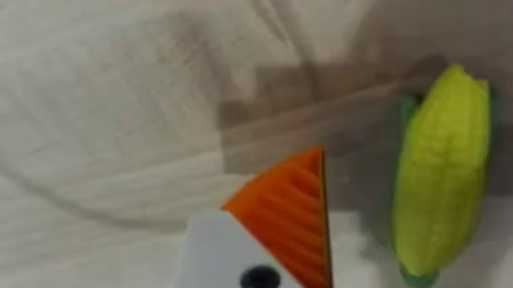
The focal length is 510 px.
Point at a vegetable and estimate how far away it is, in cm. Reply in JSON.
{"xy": [442, 174], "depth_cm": 16.5}
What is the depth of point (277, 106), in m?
0.191
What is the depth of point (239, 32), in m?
0.178
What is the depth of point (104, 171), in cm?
20.3
